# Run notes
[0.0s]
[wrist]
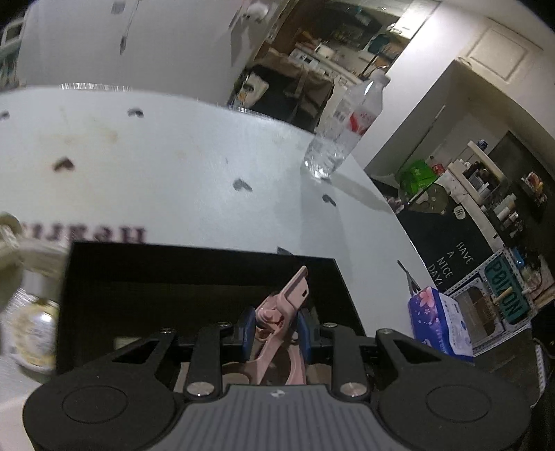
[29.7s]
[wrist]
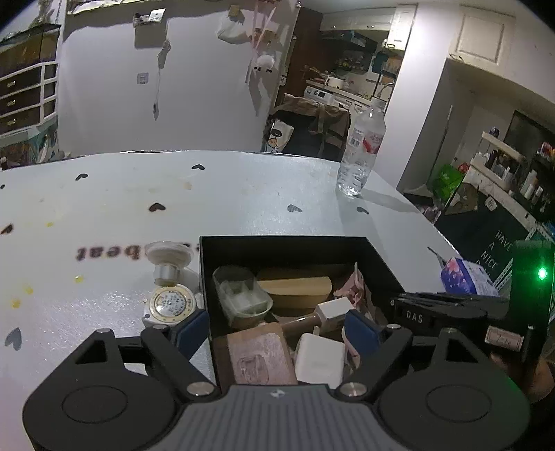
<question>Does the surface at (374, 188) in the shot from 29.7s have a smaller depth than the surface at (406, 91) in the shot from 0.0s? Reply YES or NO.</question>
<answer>YES</answer>
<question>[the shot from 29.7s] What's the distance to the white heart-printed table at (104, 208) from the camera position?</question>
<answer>Approximately 341 millimeters</answer>
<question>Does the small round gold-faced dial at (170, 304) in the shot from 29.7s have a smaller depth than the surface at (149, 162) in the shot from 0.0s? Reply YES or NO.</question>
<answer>YES</answer>
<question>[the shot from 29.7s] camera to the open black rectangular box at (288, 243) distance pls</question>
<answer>Approximately 275 millimeters</answer>
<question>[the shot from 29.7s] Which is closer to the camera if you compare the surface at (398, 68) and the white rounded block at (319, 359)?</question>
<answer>The white rounded block at (319, 359)</answer>
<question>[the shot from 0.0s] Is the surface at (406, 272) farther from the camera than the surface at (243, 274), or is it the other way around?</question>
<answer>The surface at (406, 272)</answer>
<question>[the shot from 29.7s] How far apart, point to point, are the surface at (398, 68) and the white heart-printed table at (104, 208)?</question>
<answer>Approximately 2332 millimeters</answer>
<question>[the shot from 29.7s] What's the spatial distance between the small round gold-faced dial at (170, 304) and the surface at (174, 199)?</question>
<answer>Approximately 224 millimeters</answer>
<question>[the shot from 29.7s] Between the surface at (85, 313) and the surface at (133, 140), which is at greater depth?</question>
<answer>The surface at (133, 140)</answer>
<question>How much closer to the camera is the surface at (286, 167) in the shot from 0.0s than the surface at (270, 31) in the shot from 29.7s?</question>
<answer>469 millimeters</answer>
